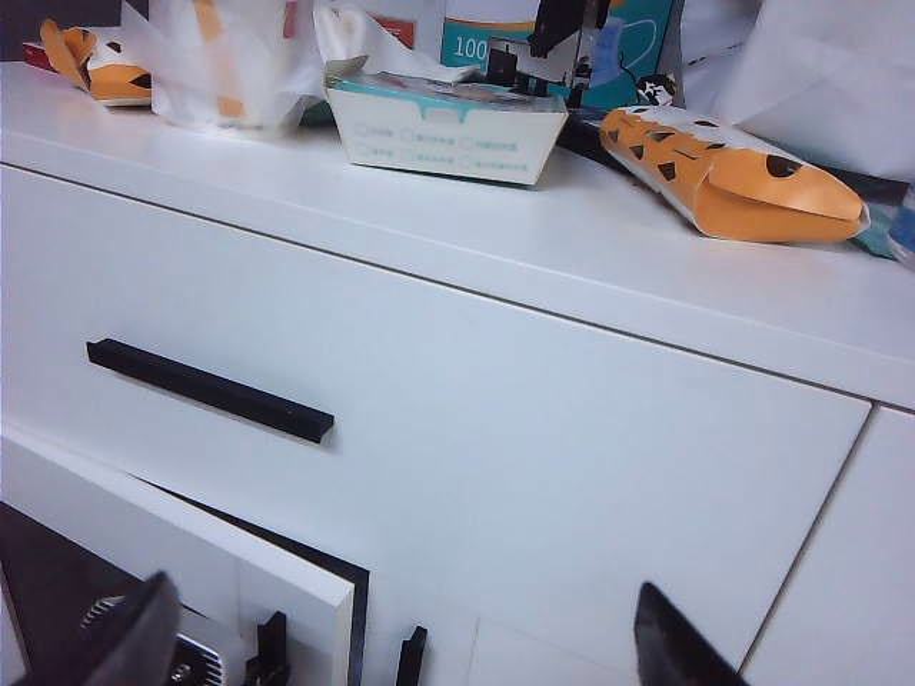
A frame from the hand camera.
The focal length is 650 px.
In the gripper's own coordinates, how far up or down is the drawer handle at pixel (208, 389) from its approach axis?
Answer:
down by 4.7 inches
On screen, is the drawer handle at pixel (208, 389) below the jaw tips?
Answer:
no
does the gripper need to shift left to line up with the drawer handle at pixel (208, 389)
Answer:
yes
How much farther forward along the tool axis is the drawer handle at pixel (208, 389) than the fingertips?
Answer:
roughly 8.5 inches
